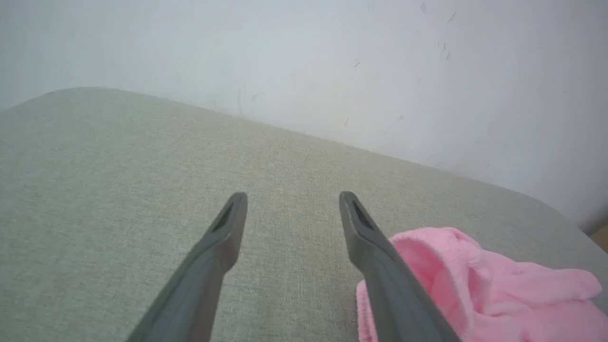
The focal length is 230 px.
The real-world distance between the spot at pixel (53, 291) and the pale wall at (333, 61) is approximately fifty-two centimetres.
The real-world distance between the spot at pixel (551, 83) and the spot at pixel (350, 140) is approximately forty-eight centimetres.
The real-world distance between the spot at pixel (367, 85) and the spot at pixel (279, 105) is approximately twenty-one centimetres.
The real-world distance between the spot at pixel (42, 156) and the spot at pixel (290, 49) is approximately forty-three centimetres.
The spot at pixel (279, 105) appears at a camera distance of fifty-six centimetres.
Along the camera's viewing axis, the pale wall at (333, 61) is fifty centimetres out.
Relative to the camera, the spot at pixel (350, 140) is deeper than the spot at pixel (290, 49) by twelve centimetres.
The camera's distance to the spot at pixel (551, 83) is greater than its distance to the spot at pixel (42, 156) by twenty-nine centimetres.
